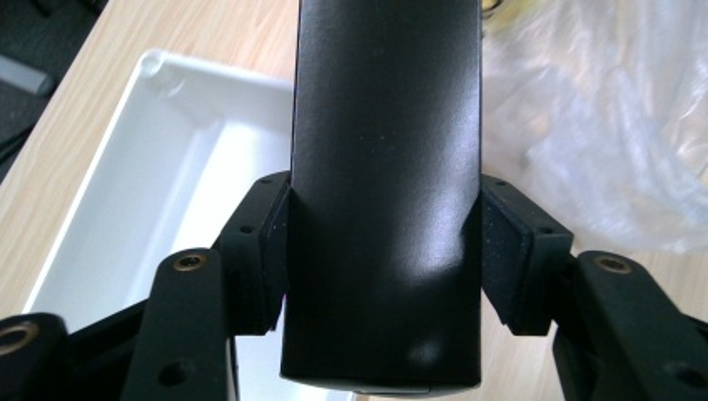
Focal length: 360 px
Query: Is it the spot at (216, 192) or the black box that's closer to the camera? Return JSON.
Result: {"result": "black box"}
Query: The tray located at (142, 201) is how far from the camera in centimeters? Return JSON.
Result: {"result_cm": 28.6}
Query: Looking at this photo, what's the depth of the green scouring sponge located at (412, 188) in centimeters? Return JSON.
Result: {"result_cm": null}
